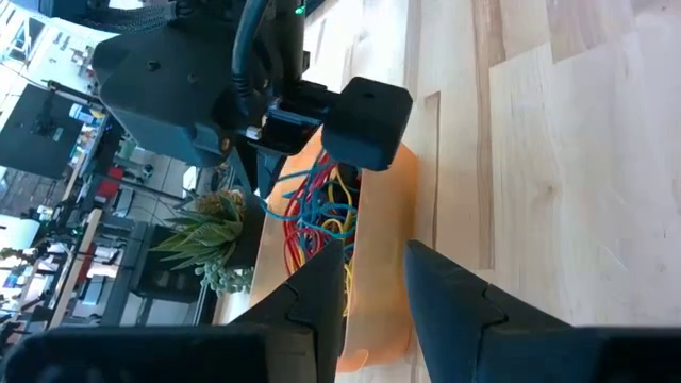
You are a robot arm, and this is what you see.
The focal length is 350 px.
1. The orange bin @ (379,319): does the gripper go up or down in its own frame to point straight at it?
down
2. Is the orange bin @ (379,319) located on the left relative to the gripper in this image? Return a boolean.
false
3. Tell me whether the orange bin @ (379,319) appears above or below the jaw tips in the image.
below
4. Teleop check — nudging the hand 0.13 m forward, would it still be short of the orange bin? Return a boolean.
false
